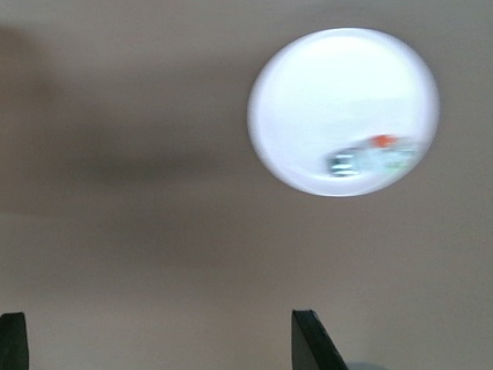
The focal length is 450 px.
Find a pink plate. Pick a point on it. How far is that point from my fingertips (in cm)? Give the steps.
Where the fingertips would meet: pixel (159, 319), depth ≈ 16.4 cm
Pink plate: pixel (326, 96), depth ≈ 49.0 cm
Forward = object depth − fingertip depth = 49.0 − 16.4 = 32.6 cm
Right of the fingertips ≈ 16.1 cm
Down from the fingertips ≈ -12.5 cm
Straight-line distance = √(forward² + right² + down²) = √(32.6² + 16.1² + (-12.5)²) = 38.4 cm
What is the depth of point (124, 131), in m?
0.55
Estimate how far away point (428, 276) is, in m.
0.53
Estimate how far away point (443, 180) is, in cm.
49.6
